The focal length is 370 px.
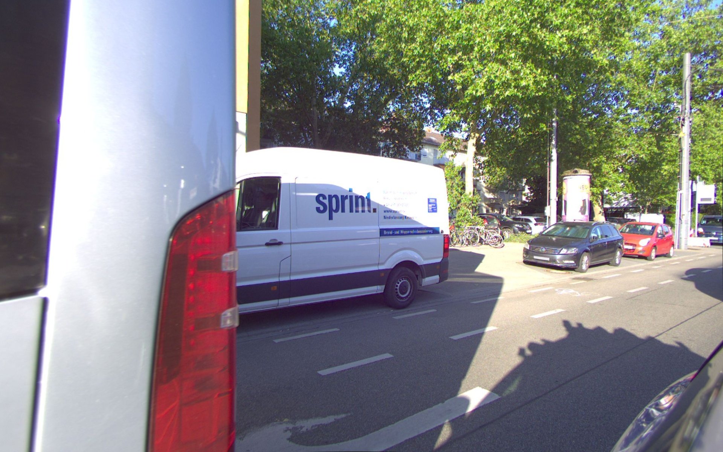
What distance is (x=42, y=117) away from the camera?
24.2 ft

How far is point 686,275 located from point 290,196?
1142 centimetres

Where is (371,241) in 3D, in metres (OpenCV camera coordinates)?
(0.24, 0.31, 6.04)

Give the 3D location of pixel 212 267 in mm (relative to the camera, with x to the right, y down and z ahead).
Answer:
(-1798, 547, 4654)

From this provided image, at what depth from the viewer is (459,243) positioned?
52.7 ft

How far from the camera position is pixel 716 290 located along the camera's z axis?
797cm

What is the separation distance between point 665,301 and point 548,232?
17.7 ft

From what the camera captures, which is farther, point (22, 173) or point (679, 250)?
point (679, 250)

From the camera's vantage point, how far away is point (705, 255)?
642 inches

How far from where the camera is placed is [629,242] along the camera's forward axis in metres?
14.9

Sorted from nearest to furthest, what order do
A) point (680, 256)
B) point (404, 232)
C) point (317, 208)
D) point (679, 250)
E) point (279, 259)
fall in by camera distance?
point (279, 259) < point (317, 208) < point (404, 232) < point (680, 256) < point (679, 250)

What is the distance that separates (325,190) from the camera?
5626 mm

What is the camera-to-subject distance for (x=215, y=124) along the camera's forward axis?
1.25m

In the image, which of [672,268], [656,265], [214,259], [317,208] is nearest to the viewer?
[214,259]

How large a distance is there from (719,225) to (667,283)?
21.8 meters

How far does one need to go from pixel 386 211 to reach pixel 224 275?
277 centimetres

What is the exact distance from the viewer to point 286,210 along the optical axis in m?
5.24

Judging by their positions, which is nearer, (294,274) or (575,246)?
(294,274)

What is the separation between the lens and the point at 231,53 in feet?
3.31

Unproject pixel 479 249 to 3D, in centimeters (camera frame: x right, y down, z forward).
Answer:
(487, 107, 1483)

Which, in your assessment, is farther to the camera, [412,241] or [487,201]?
[487,201]

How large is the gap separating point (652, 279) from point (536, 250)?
2874 millimetres

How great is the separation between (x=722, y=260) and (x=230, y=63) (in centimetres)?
1989
